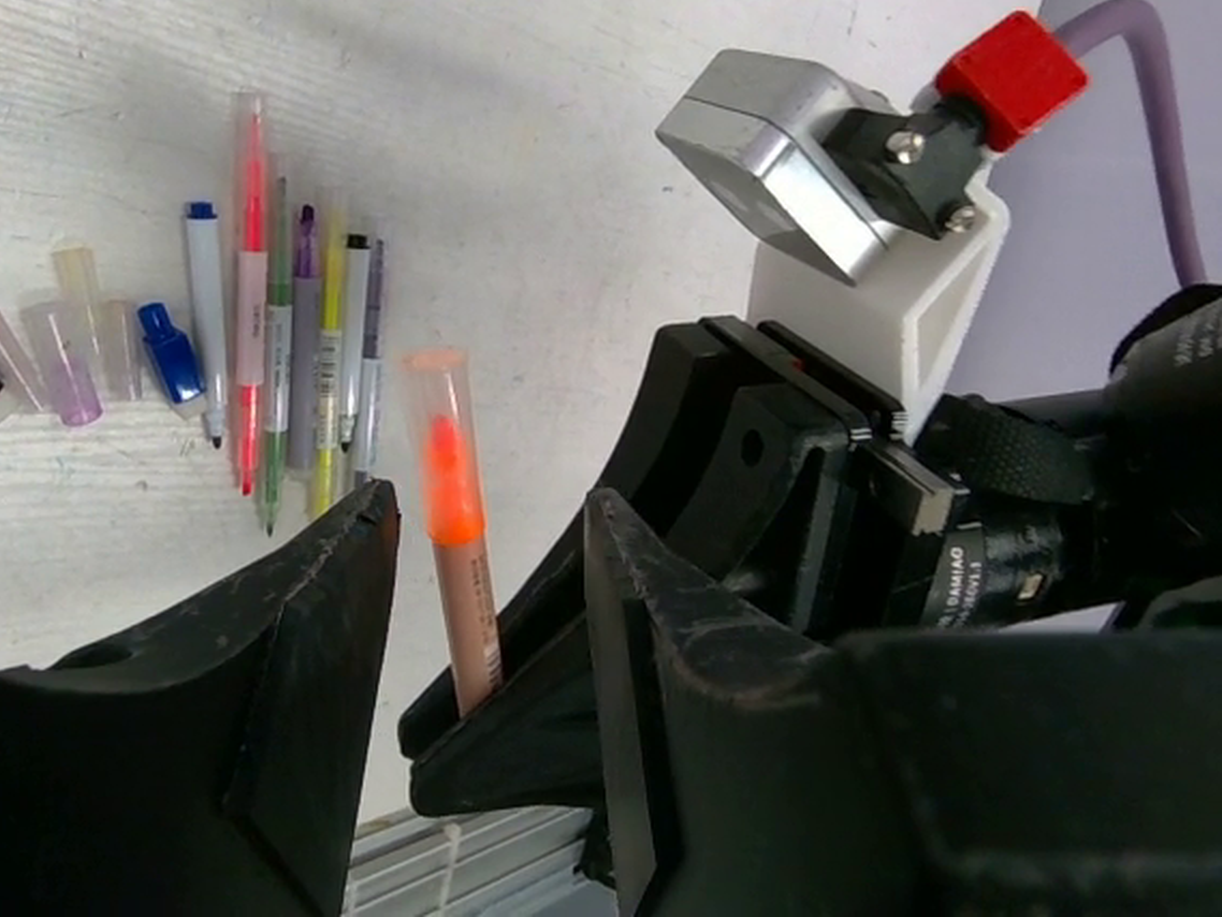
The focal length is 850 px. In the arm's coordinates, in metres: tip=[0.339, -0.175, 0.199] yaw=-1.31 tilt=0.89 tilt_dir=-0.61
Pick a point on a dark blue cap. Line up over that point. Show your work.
Dark blue cap: pixel (170, 348)
Spot straight below the gripper: (435, 477)
Offset right in the picture ≈ 0.011 m (measured in the arm's xy plane; from this camera angle, the point appears left of the landing spot)
Offset up in the picture ≈ -0.010 m (measured in the arm's xy plane; from this camera angle, the point appears above the landing spot)
Picture right, in the arm's axes = (cos(yaw), sin(yaw)) = (cos(-1.31), sin(-1.31)) = (0.258, -0.966)
Picture up, in the arm's axes = (-sin(yaw), cos(yaw)) = (0.966, 0.258)
Move = offset right × picture right + offset up × picture up = 0.011 × (0.258, -0.966) + (-0.010) × (0.966, 0.258) = (-0.007, -0.013) m
Target = tip + move = (0.339, -0.175) + (-0.007, -0.013) = (0.332, -0.188) m
Distance to move = √((-0.007)² + (-0.013)²) = 0.015 m
Already lined up (within 0.02 m)? 0.015 < 0.02, so yes
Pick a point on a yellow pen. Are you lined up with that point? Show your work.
Yellow pen: pixel (331, 293)
Spot straight below the gripper: (435, 477)
Offset right in the picture ≈ 0.074 m (measured in the arm's xy plane; from this camera angle, the point appears left of the landing spot)
Offset up in the picture ≈ -0.002 m
Picture right, in the arm's axes = (cos(yaw), sin(yaw)) = (cos(-1.31), sin(-1.31)) = (0.258, -0.966)
Picture up, in the arm's axes = (-sin(yaw), cos(yaw)) = (0.966, 0.258)
Move = offset right × picture right + offset up × picture up = 0.074 × (0.258, -0.966) + (-0.002) × (0.966, 0.258) = (0.017, -0.072) m
Target = tip + move = (0.339, -0.175) + (0.017, -0.072) = (0.356, -0.247) m
Distance to move = √(0.017² + (-0.072)²) = 0.074 m
Lined up (within 0.02 m)? 0.074 ≥ 0.02, so no
